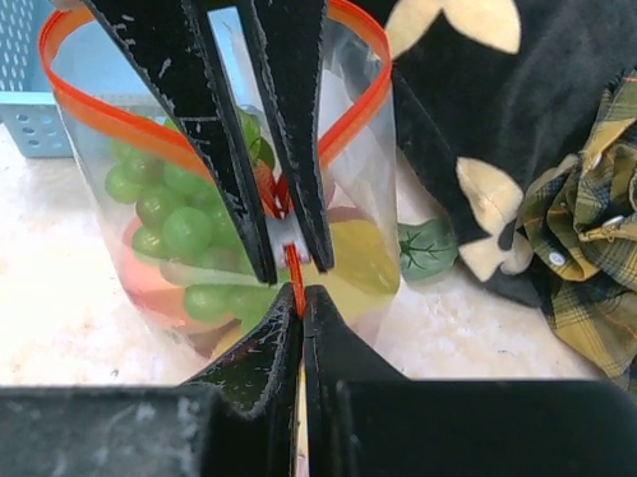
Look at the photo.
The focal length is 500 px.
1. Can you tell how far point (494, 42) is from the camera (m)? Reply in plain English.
The camera depth at point (494, 42) is 0.380 m.
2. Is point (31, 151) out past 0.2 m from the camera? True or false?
true
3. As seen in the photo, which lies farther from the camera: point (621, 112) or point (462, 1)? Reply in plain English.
Between point (621, 112) and point (462, 1), the more distant from the lens is point (462, 1).
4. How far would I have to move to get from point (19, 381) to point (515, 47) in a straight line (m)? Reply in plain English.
Point (19, 381) and point (515, 47) are 0.423 m apart.
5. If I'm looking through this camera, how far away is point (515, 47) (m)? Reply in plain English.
From the viewpoint of this photo, point (515, 47) is 0.374 m away.
